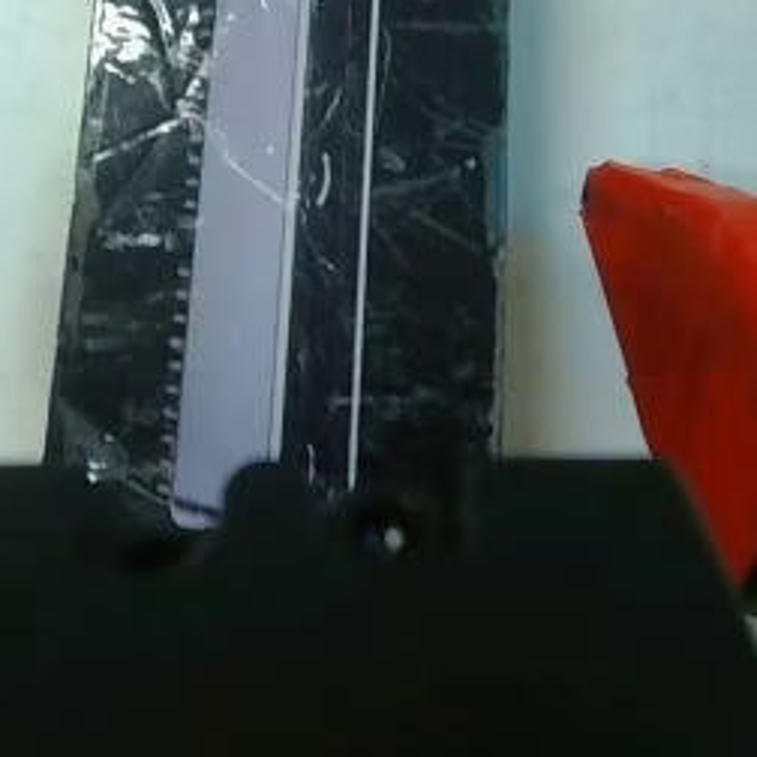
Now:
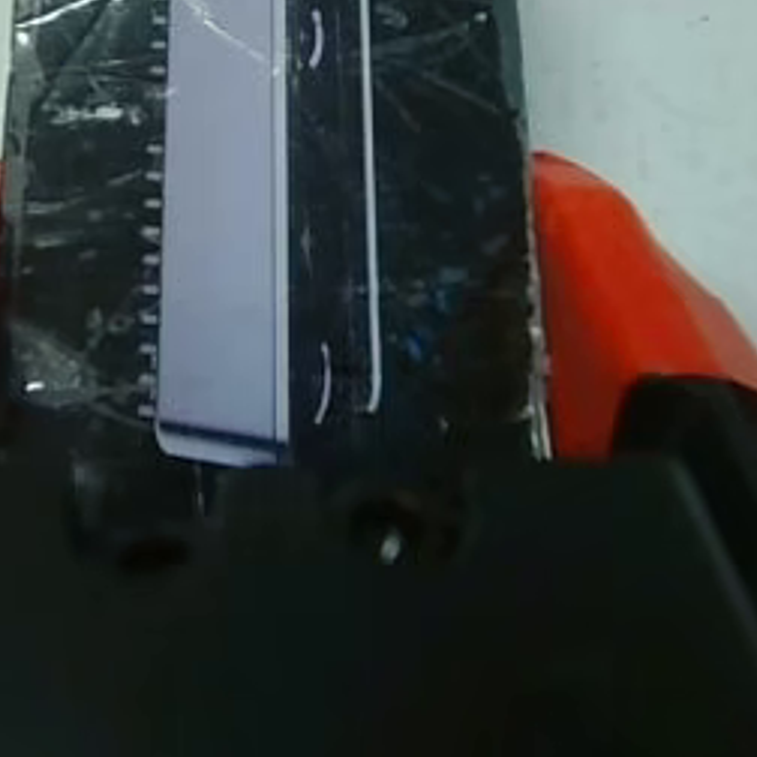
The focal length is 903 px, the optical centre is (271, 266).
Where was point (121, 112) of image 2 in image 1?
moved
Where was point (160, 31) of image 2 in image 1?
moved
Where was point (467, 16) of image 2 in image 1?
moved
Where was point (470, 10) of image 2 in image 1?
moved
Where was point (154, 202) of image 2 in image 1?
moved
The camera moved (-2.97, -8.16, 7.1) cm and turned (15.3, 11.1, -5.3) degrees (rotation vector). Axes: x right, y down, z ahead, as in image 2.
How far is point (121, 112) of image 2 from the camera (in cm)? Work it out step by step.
In image 1: it moved, so can't triangulate
Depth by eye ≈ 10.9 cm
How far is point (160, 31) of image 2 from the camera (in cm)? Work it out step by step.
In image 1: it moved, so can't triangulate
Depth by eye ≈ 11.1 cm
